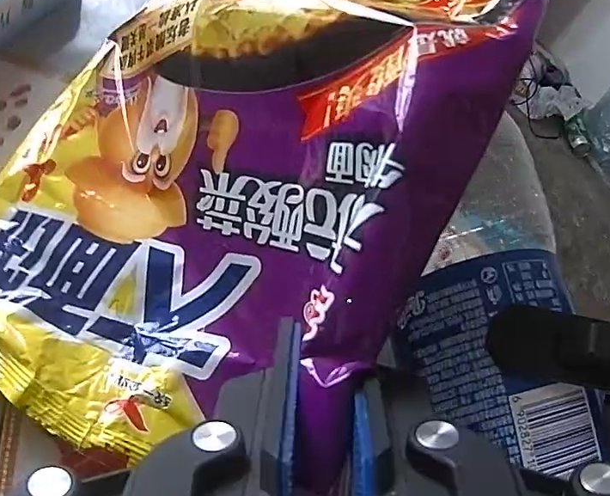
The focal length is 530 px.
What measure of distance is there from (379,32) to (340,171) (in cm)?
3.5

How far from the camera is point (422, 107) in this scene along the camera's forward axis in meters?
0.102

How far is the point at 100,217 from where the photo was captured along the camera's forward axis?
15.2cm

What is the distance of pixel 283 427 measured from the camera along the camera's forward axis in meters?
0.086

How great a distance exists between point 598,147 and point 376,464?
1.485 metres

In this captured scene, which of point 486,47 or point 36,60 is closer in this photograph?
point 486,47

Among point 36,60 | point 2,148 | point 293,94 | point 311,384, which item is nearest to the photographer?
point 311,384

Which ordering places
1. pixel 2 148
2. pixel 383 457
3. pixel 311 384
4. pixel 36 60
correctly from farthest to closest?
pixel 36 60
pixel 2 148
pixel 311 384
pixel 383 457

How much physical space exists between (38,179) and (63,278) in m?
0.038

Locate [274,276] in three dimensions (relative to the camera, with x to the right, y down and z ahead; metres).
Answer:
(-0.007, 0.007, 0.125)

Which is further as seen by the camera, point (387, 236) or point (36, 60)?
point (36, 60)

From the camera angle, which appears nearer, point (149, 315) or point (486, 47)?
point (486, 47)

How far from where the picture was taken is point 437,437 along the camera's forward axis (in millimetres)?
78

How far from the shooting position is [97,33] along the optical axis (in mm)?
246

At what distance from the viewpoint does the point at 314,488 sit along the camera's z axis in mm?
98

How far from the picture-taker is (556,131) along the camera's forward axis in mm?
1312

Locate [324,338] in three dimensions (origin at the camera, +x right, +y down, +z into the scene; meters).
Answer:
(0.004, 0.018, 0.103)

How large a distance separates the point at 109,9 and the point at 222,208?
19.1 centimetres

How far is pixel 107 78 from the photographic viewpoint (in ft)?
0.539

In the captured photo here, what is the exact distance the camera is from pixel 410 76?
0.105 meters

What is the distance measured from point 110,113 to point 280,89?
6.5cm

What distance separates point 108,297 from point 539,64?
146.9 cm

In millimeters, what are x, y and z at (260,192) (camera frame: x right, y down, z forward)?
(-11, -14, 131)
